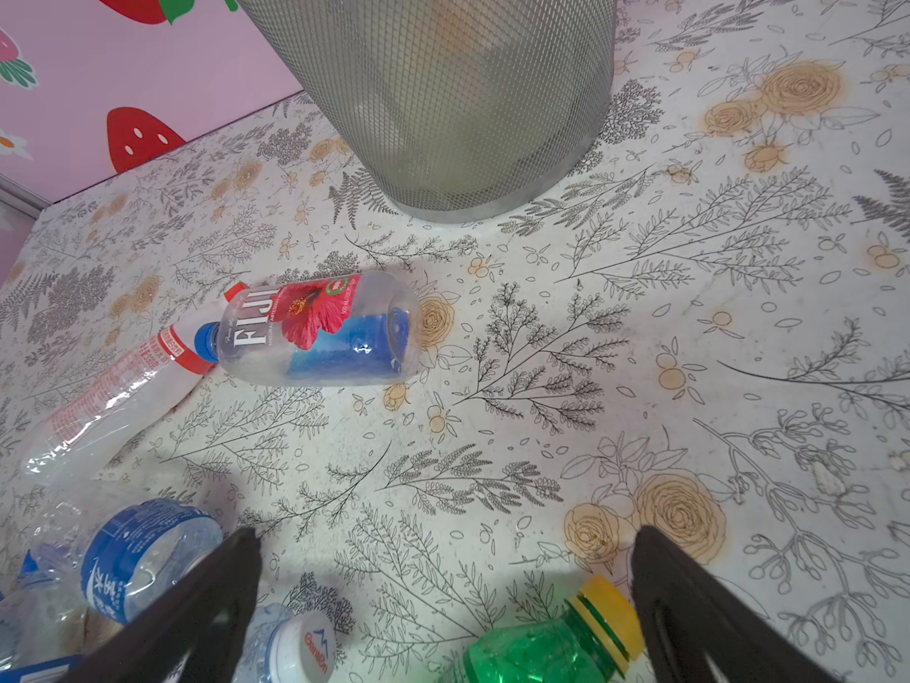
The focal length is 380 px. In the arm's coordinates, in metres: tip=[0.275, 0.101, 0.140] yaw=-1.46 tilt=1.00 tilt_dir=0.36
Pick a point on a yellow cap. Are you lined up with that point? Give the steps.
Yellow cap: at (602, 605)
Going straight down, the gripper lands at: (534, 554)
Offset right in the image ≈ 0.031 m
Offset up in the image ≈ -0.019 m
Image right, in the arm's axes = (cos(yaw), sin(yaw)) = (cos(-1.46), sin(-1.46)) = (0.111, -0.994)
Image up, in the arm's axes = (-sin(yaw), cos(yaw)) = (0.994, 0.111)
Move = offset right * image right + offset up * image up = 0.031 * (0.111, -0.994) + (-0.019) * (0.994, 0.111) = (-0.015, -0.033) m
Goal = tip + move = (0.275, 0.101) + (-0.015, -0.033) = (0.260, 0.068) m
Length of the move = sqrt((-0.015)^2 + (-0.033)^2) = 0.036 m
Lined up (within 0.02 m)? 0.036 >= 0.02, so no
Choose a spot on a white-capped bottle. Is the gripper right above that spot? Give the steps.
White-capped bottle: at (117, 542)
Going straight down, the gripper lands at: (534, 554)
Offset right in the image ≈ -0.238 m
Offset up in the image ≈ 0.004 m
Image right, in the arm's axes = (cos(yaw), sin(yaw)) = (cos(-1.46), sin(-1.46)) = (0.111, -0.994)
Image up, in the arm's axes = (-sin(yaw), cos(yaw)) = (0.994, 0.111)
Move = offset right * image right + offset up * image up = -0.238 * (0.111, -0.994) + 0.004 * (0.994, 0.111) = (-0.022, 0.237) m
Goal = tip + move = (0.275, 0.101) + (-0.022, 0.237) = (0.253, 0.338) m
Length of the move = sqrt((-0.022)^2 + 0.237^2) = 0.238 m
Lined up (within 0.02 m)? 0.238 >= 0.02, so no
